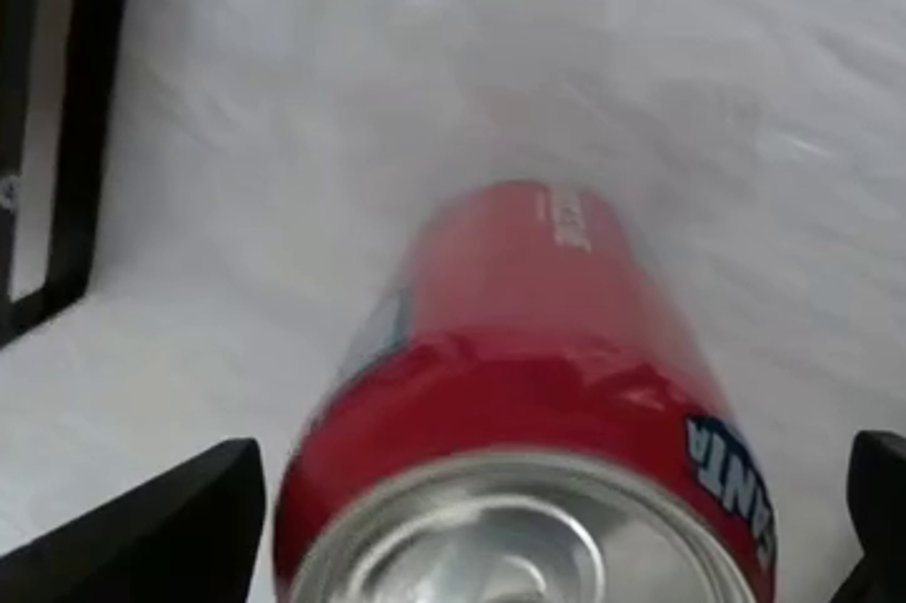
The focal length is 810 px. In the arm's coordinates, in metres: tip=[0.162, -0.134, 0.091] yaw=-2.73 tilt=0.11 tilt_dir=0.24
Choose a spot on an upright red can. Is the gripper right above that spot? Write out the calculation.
Upright red can: pixel (529, 496)
Where the gripper would land: (568, 481)
Gap right in the picture ≈ -0.005 m
Gap up in the picture ≈ 0.011 m
Picture right, in the arm's axes = (cos(yaw), sin(yaw)) = (cos(-2.73), sin(-2.73)) = (-0.916, -0.400)
Picture up, in the arm's axes = (-sin(yaw), cos(yaw)) = (0.400, -0.916)
Move = gap right * picture right + gap up * picture up = -0.005 * (-0.916, -0.400) + 0.011 * (0.400, -0.916) = (0.009, -0.008) m
Target = tip + move = (0.162, -0.134) + (0.009, -0.008) = (0.171, -0.142) m
Distance to move = sqrt(0.009^2 + (-0.008)^2) = 0.012 m
Lined up (within 0.02 m)? 0.012 < 0.02, so yes
